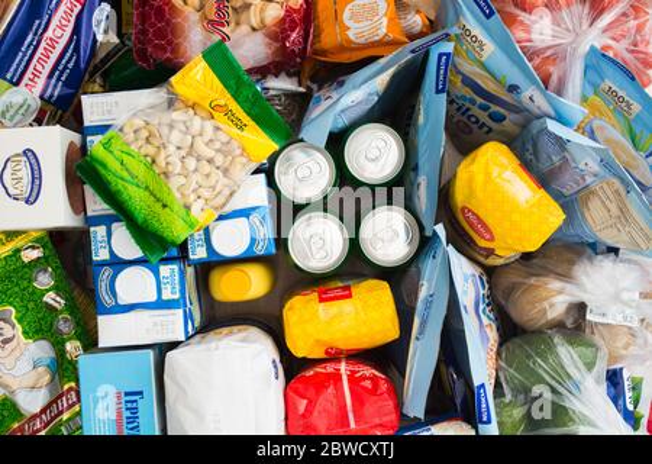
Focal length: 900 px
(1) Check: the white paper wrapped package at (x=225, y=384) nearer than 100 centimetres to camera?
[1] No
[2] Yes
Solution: [2]
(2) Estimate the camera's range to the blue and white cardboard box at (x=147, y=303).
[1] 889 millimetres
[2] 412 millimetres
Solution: [1]
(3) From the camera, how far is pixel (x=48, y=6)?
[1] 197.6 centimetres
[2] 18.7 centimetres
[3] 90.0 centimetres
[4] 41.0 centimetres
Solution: [3]
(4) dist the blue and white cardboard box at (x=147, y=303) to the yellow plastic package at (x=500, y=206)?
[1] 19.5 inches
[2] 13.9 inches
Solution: [2]
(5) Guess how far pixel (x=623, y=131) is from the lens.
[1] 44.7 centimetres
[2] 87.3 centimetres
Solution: [2]
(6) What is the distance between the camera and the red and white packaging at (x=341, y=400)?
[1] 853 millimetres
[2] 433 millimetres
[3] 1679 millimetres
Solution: [1]
